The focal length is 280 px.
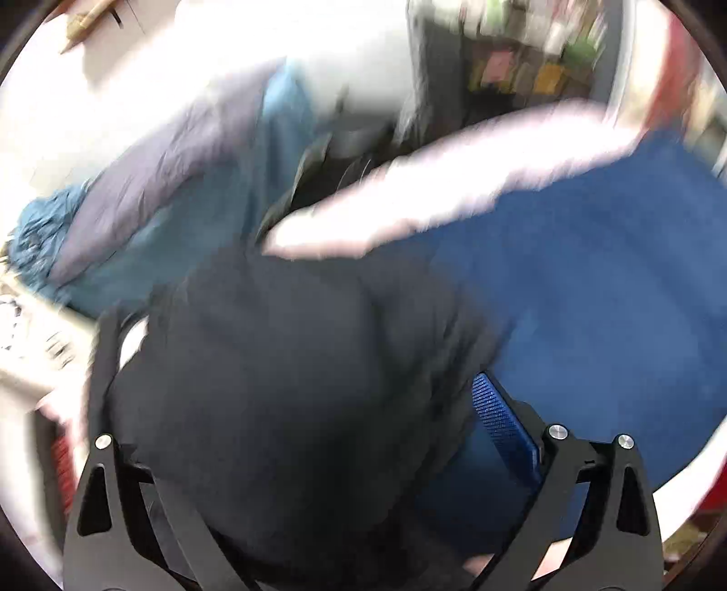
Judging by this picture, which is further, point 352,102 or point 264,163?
point 352,102

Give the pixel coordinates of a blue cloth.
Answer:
[590,296]

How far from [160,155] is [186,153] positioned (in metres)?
0.168

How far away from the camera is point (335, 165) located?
31.47 inches

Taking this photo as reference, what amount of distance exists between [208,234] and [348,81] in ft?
2.681

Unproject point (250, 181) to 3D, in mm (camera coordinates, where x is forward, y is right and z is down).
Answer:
(668, -296, -310)

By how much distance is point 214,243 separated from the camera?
0.799 metres

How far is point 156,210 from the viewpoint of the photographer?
616 millimetres

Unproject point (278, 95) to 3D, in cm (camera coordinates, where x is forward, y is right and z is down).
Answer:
(61.4, -23.0, -56.5)

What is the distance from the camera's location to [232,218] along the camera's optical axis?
74.1cm

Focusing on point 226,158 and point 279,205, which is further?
point 279,205

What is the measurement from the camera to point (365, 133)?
2.712ft

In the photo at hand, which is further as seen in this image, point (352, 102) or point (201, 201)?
point (352, 102)

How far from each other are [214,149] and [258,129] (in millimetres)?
121

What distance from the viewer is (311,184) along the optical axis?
0.804m

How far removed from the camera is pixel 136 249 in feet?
2.366

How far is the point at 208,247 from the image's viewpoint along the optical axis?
800mm

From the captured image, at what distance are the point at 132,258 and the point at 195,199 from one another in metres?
0.406
